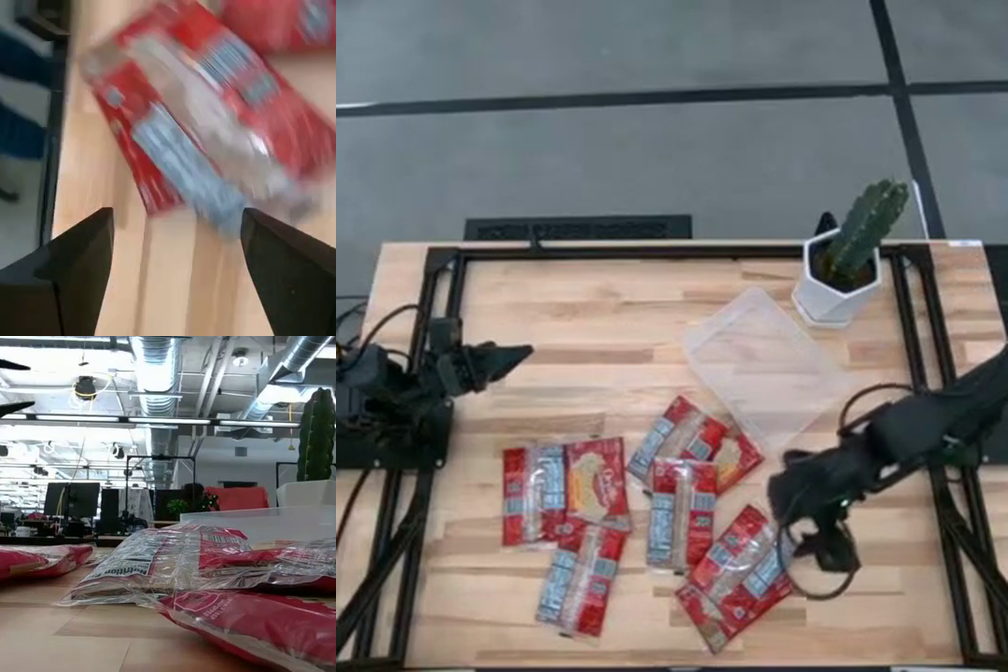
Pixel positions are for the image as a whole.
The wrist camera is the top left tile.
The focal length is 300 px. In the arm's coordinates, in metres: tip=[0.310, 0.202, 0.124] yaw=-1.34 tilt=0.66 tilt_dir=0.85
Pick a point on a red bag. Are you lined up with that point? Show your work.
Red bag: at (222, 116)
Spot straight below the gripper: (237, 219)
Offset right in the picture ≈ -0.007 m
Offset up in the picture ≈ 0.084 m
Picture right, in the arm's axes = (cos(yaw), sin(yaw)) = (cos(-1.34), sin(-1.34)) = (0.229, -0.973)
Picture up, in the arm's axes = (-sin(yaw), cos(yaw)) = (0.973, 0.229)
Move = offset right × picture right + offset up × picture up = -0.007 × (0.229, -0.973) + 0.084 × (0.973, 0.229) = (0.080, 0.026) m
Target = tip + move = (0.310, 0.202) + (0.080, 0.026) = (0.390, 0.228) m
Length of the move = √(0.080² + 0.026²) = 0.084 m
Lined up (within 0.02 m)? 0.084 ≥ 0.02, so no
